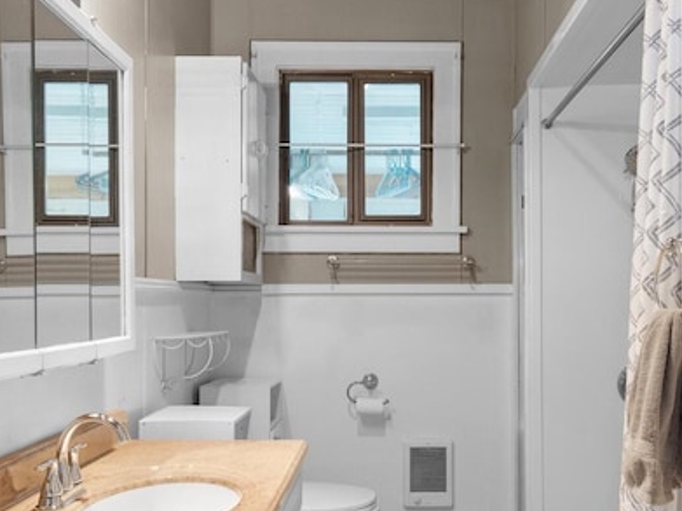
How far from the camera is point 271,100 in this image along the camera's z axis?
310 centimetres

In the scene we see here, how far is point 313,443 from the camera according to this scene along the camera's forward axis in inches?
117

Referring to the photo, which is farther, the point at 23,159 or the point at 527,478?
the point at 527,478

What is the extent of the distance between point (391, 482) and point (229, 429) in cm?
116

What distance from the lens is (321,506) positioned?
2335 millimetres

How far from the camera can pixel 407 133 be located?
3118 millimetres

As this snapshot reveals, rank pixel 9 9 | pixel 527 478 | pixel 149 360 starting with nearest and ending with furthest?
pixel 9 9 < pixel 149 360 < pixel 527 478

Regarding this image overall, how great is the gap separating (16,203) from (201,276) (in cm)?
126

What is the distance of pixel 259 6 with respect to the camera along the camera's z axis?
10.3 ft

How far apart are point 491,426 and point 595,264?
0.92 m

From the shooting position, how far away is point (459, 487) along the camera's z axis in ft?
9.60

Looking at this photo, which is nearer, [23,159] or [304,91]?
[23,159]

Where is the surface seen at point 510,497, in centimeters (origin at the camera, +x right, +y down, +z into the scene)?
(79, 114, 290)

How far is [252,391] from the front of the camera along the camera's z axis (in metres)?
2.69

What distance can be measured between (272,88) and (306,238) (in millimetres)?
726

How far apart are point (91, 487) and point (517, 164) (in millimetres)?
2260

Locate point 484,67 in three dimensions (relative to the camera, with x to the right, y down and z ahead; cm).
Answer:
(69, -90, 306)

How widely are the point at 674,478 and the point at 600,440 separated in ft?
5.05

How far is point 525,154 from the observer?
103 inches

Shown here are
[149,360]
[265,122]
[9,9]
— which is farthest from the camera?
[265,122]

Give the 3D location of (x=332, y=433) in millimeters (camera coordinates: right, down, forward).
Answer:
(-37, 833, 2975)

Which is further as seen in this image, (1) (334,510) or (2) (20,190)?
(1) (334,510)

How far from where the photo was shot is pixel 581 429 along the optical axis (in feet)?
8.17
